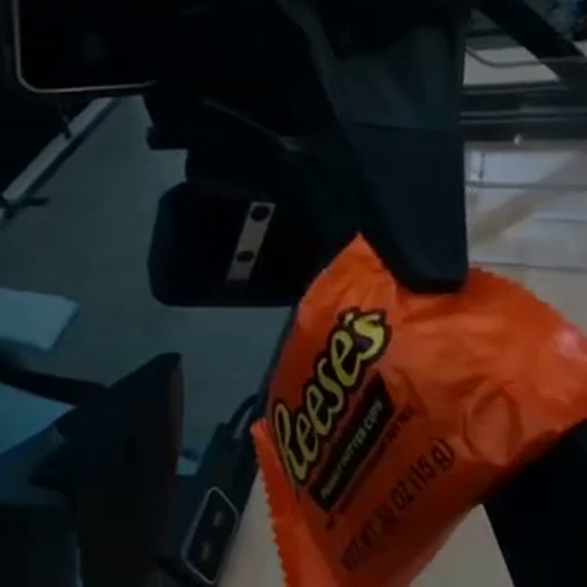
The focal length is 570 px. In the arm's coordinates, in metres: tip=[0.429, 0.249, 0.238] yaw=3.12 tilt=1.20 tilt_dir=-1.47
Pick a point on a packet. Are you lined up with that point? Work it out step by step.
Packet: pixel (423, 416)
Spot straight below the gripper: (307, 373)
Error right in the picture ≈ 0.018 m
Error up in the picture ≈ -0.022 m
Picture right, in the arm's axes = (cos(yaw), sin(yaw)) = (cos(3.12), sin(3.12)) = (-1.000, 0.022)
Picture up, in the arm's axes = (-sin(yaw), cos(yaw)) = (-0.022, -1.000)
Move = error right × picture right + error up × picture up = 0.018 × (-1.000, 0.022) + (-0.022) × (-0.022, -1.000) = (-0.018, 0.022) m
Goal = tip + move = (0.429, 0.249) + (-0.018, 0.022) = (0.411, 0.271) m
Length of the move = √((-0.018)² + 0.022²) = 0.028 m
Lined up (within 0.02 m)? 0.028 ≥ 0.02, so no
